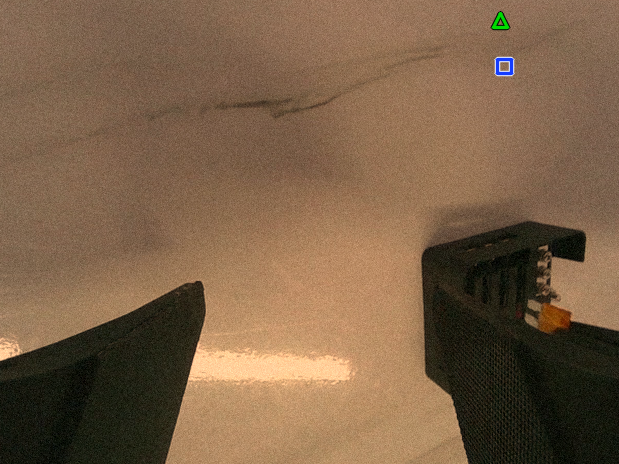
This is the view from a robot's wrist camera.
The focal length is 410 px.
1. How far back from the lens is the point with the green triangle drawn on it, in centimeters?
Approximately 21 centimeters.
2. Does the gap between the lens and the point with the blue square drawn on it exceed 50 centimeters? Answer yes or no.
No.
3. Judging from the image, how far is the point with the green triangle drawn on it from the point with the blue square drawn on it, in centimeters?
It's about 2 centimeters.
